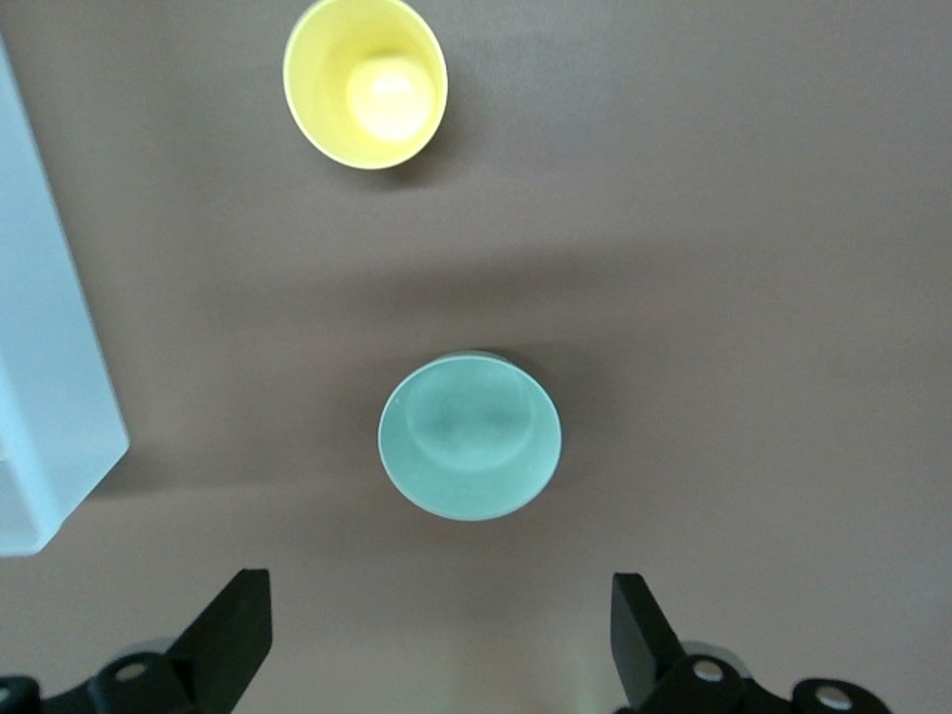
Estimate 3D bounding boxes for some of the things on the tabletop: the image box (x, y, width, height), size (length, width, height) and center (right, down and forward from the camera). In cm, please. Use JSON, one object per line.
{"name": "teal cup", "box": [378, 353, 183, 168], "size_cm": [11.7, 11.5, 3.1], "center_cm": [-0.4, 5.7, 40.9]}

